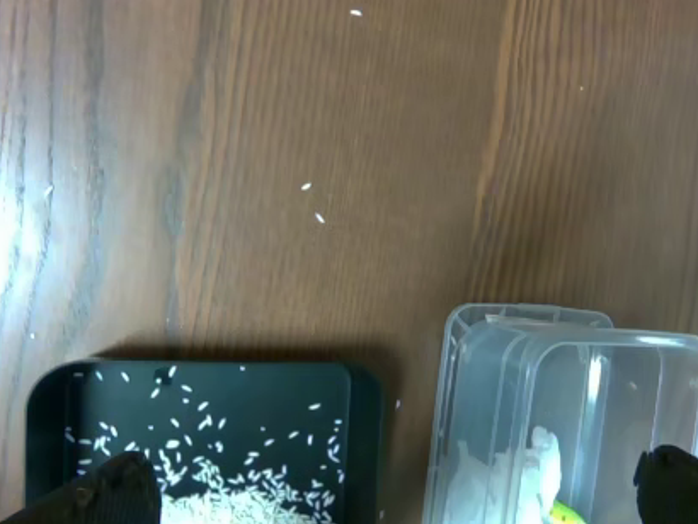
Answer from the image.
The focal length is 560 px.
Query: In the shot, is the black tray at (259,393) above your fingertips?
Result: Yes.
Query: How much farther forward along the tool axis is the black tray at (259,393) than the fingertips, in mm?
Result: 211 mm along the approach axis.
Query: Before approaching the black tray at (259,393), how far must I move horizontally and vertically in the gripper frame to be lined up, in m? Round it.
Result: The gripper should go 0.08 m to the left and 0.14 m down.
